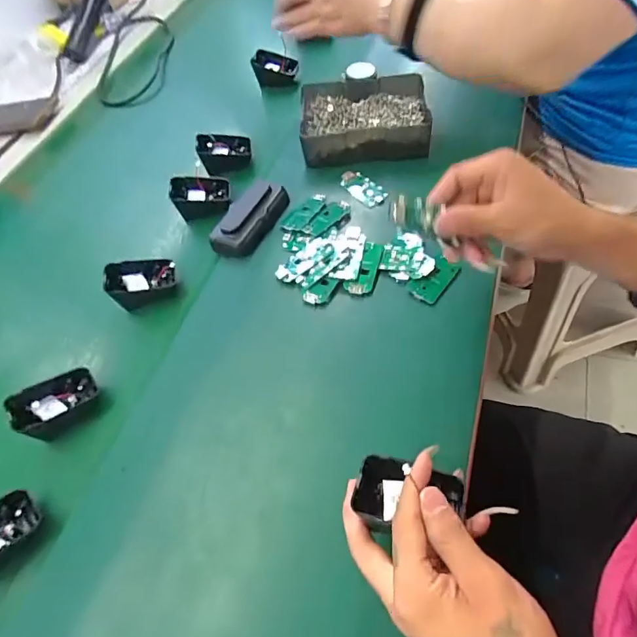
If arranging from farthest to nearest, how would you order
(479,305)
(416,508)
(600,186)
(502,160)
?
(600,186) → (479,305) → (502,160) → (416,508)

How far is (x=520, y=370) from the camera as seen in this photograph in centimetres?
105.3

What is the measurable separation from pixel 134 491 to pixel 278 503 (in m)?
0.136

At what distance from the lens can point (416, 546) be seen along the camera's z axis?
24.0cm

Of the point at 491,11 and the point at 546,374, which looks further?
the point at 546,374

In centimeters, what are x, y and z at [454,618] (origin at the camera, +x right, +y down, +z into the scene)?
(6.8, 15.0, 21.4)

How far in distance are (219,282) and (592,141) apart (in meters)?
0.570

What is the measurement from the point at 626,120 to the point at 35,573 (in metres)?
0.844

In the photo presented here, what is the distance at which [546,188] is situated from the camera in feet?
1.079

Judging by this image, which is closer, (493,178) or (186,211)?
(493,178)

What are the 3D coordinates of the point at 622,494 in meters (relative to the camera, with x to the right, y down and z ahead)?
(0.328, 0.189, 0.447)

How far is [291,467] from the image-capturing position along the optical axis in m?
0.366

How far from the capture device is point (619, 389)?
1031 mm

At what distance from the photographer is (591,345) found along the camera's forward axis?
38.64 inches

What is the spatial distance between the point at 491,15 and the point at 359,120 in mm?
189

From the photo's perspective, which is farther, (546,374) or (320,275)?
(546,374)

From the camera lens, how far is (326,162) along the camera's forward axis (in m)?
0.567

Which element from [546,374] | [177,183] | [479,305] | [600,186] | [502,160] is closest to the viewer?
[502,160]

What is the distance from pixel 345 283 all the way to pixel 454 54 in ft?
1.099

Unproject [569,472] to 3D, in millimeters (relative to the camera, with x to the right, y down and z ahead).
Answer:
(289, 176, 481)

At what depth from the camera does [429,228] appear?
0.336 meters

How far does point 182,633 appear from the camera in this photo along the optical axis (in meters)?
0.318

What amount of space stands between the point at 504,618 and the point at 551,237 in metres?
0.258
